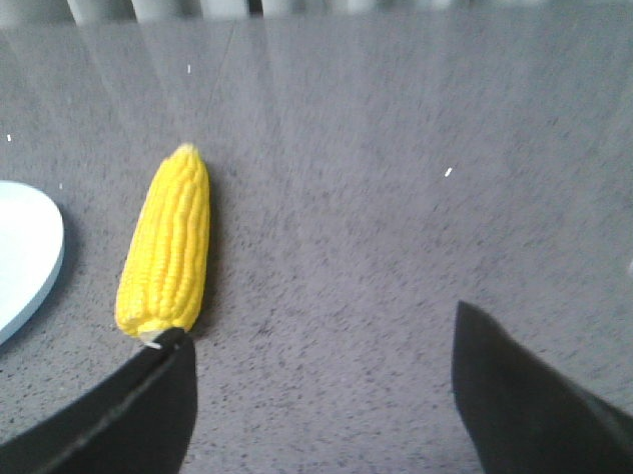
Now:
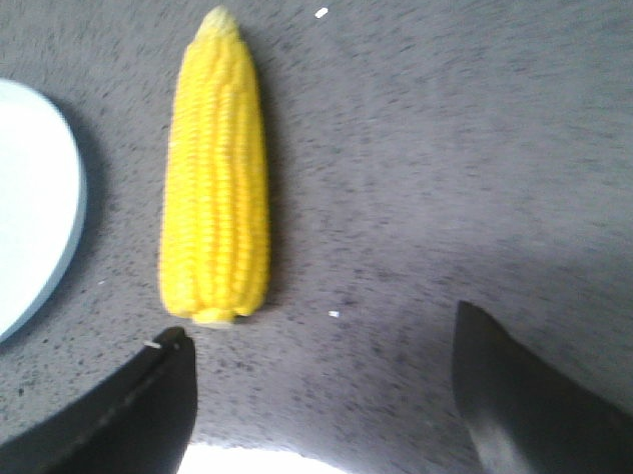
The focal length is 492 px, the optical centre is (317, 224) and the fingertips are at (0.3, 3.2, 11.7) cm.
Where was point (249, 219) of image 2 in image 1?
[193, 260]
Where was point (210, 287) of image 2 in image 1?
[157, 297]
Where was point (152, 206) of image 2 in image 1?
[114, 271]
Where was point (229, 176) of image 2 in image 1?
[182, 231]
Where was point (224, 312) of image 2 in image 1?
[164, 322]
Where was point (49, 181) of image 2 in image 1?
[33, 250]
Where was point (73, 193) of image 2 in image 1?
[54, 253]
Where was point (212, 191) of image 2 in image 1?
[168, 239]
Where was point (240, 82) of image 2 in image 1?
[198, 182]
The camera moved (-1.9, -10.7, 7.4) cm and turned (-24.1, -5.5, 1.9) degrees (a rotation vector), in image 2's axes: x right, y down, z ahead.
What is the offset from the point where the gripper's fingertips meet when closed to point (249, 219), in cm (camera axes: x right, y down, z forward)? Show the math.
Match in image 1: (193, 260)
Lens distortion: small
Corrected for the turn = (193, 260) rotated by (24.1, 5.5, -1.9) degrees = (235, 51)
Shift in y = 51 - 219 = -168 px
Pixels from centre = 51 - 224 = -173 px
Depth = (focal length * move down - pixels from centre * move ahead) / shift = (492 * (-10.7) - (-173) * 7.4) / (-168) = (-5264.4 - (-1280.2)) / (-168) = -3984.2 / (-168) = 23.7 cm
Right of the camera = (x - centre x) * depth / focal length = (249 - 317) * 23.7 / 492 = -3.3 cm
Down from the camera = (y - centre y) * depth / focal length = (219 - 224) * 23.7 / 492 = -0.2 cm
Offset = (right, down, depth) - fingertips = (-3.3, -0.2, 23.7) - (0.3, 3.2, 11.7) = (-3.6, -3.4, 12.0) cm
Would the fingertips close on that exact spot? no
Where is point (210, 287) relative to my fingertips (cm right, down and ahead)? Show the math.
Match in image 1: (157, 297)
Lens distortion: small
Corrected for the turn = (157, 297) rotated by (24.1, 5.5, -1.9) degrees = (204, 91)
Shift in y = 91 - 287 = -196 px
Pixels from centre = 91 - 224 = -133 px
Depth = (focal length * move down - pixels from centre * move ahead) / shift = (492 * (-10.7) - (-133) * 7.4) / (-196) = (-5264.4 - (-984.2)) / (-196) = -4280.2 / (-196) = 21.8 cm
Right of the camera = (x - centre x) * depth / focal length = (210 - 317) * 21.8 / 492 = -4.7 cm
Down from the camera = (y - centre y) * depth / focal length = (287 - 224) * 21.8 / 492 = 2.8 cm
Offset = (right, down, depth) - fingertips = (-4.7, 2.8, 21.8) - (0.3, 3.2, 11.7) = (-5.0, -0.4, 10.1) cm
Would the fingertips close on that exact spot? no
